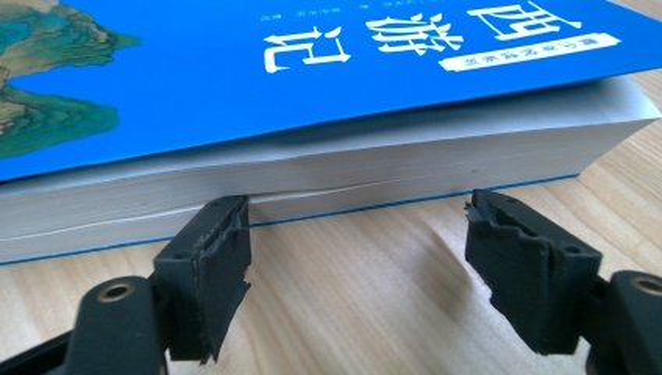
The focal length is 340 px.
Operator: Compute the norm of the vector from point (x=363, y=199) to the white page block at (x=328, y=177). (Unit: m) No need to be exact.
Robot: 0.02
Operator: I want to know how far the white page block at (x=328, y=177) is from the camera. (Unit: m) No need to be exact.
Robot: 0.10
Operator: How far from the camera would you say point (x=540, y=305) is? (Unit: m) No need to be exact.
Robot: 0.07
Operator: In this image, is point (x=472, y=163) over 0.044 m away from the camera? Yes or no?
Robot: yes
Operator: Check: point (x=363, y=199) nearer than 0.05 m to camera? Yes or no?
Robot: no
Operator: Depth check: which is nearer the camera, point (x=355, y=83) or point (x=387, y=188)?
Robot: point (x=355, y=83)
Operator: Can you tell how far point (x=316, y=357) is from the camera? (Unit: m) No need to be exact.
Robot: 0.10
